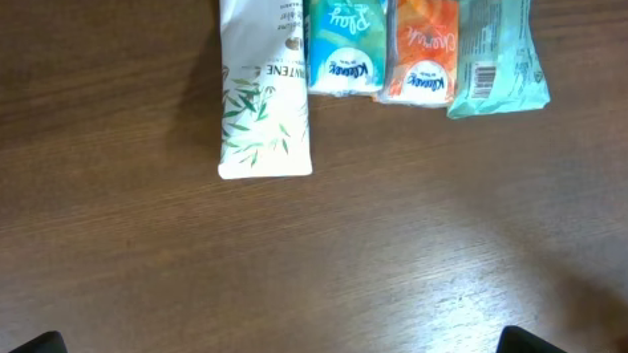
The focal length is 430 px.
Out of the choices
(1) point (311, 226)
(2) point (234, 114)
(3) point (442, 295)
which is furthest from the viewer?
(3) point (442, 295)

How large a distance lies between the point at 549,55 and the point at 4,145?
0.41m

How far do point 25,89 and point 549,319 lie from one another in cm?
44.6

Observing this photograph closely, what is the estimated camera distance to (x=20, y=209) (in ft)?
0.87

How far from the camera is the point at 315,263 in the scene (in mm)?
322

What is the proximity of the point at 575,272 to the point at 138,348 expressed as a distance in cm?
37.0

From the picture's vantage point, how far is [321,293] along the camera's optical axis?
0.32m

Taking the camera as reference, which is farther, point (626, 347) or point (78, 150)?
point (626, 347)

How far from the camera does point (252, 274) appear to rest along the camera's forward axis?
1.013 feet

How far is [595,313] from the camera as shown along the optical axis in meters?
0.40

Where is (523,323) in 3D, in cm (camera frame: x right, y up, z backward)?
(18.2, -12.8, -37.8)

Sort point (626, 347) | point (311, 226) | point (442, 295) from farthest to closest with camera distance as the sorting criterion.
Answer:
point (626, 347) > point (442, 295) > point (311, 226)

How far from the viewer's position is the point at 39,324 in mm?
269

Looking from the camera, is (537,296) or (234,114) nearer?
(234,114)

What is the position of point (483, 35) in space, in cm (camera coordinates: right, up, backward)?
(11.9, 9.9, -31.7)

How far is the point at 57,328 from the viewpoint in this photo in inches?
10.72

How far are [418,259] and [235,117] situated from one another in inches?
7.29

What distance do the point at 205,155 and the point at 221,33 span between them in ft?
0.28

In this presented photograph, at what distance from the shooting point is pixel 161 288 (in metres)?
0.29

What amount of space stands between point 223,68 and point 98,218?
5.09 inches

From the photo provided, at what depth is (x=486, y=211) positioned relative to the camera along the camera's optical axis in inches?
14.21

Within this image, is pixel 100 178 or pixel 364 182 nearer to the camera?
pixel 100 178

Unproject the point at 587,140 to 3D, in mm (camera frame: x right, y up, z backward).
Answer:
(234, 31, -386)
